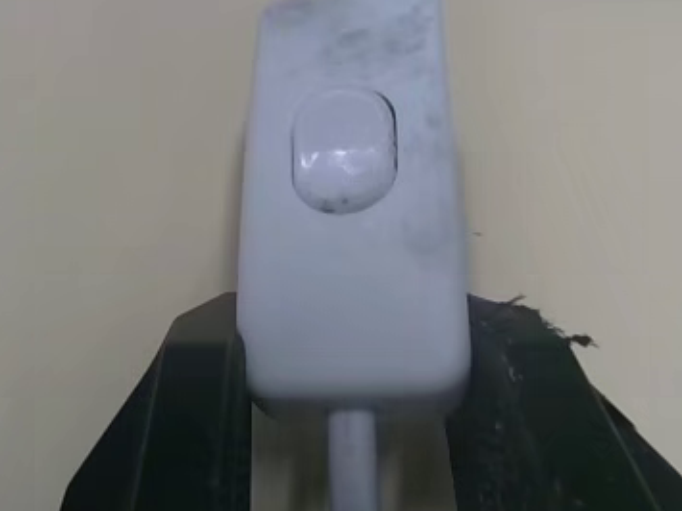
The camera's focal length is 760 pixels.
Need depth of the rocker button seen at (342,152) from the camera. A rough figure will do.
85 mm
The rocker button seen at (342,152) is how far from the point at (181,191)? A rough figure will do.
45 mm
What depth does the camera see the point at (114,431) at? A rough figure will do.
68 mm
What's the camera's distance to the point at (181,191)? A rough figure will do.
122 mm
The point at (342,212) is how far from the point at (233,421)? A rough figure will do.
25 mm
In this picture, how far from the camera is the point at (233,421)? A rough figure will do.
70 mm
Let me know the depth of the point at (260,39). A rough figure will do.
97 mm
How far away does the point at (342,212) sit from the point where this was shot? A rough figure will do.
82 mm
